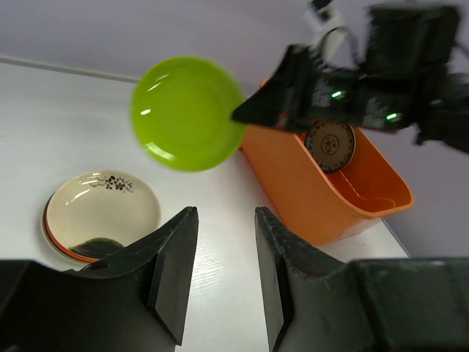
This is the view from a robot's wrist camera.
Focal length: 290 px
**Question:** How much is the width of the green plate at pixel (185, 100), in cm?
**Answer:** 12.5

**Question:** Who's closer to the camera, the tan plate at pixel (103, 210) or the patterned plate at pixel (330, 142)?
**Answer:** tan plate

